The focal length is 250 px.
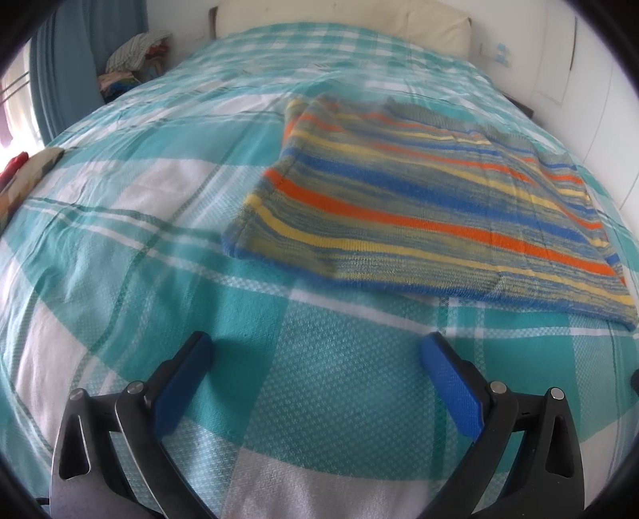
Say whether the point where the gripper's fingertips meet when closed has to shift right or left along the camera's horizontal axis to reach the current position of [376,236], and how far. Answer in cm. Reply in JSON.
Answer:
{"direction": "right", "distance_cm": 3.1}

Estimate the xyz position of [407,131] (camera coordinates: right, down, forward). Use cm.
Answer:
(8.9, -13.0, 20.5)

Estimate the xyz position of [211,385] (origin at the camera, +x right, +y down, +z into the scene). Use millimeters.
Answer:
(-40, 47, 81)

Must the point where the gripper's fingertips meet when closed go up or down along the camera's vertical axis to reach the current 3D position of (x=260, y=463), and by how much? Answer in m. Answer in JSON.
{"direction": "down", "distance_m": 0.034}

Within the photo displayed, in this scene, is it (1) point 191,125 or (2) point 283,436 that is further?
(1) point 191,125

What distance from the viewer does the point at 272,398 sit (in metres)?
0.079

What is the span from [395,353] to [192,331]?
0.276 ft

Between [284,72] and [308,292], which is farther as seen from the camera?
[284,72]

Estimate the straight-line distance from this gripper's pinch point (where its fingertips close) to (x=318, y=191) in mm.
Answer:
76

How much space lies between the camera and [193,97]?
32.1 centimetres

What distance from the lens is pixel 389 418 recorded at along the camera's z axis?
7.5 cm

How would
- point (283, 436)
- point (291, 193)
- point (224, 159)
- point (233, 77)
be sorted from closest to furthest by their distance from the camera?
1. point (283, 436)
2. point (291, 193)
3. point (224, 159)
4. point (233, 77)

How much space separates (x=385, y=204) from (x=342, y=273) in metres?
0.056

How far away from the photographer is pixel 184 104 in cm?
29.4

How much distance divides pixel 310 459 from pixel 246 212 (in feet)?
0.380

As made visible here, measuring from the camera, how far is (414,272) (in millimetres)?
108

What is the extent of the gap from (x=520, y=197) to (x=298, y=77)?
1.475ft

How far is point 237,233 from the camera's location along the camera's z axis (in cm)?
11.5

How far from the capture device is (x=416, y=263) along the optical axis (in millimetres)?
111

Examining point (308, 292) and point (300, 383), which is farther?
point (308, 292)

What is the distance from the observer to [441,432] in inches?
2.75

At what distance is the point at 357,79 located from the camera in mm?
348

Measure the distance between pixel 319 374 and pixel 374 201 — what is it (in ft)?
0.324

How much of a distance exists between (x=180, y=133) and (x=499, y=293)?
0.309m

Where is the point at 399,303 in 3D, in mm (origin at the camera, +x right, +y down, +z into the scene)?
(36, 17, 102)

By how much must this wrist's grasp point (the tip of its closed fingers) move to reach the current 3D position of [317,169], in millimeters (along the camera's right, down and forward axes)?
(1, -94, 15)

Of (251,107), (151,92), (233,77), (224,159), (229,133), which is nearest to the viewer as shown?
(224,159)
